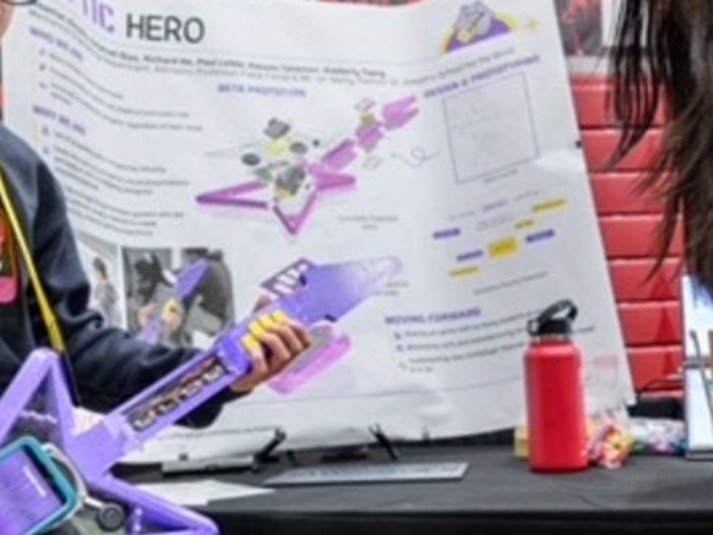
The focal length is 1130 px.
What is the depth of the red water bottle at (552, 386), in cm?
170.5
